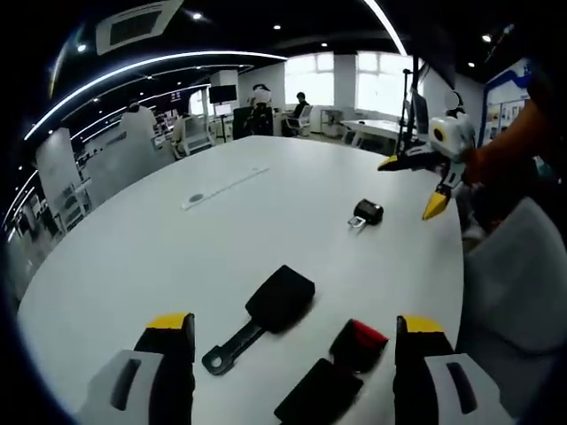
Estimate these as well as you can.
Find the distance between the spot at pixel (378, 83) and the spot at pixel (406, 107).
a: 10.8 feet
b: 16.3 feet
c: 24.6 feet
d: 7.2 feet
a
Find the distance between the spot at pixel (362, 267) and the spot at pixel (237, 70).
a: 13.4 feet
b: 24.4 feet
b
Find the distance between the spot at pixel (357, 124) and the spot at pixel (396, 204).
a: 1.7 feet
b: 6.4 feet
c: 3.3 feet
b
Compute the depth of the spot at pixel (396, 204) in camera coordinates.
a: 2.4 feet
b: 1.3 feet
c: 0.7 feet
b
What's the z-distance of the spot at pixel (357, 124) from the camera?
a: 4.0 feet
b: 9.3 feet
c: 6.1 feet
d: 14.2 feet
c
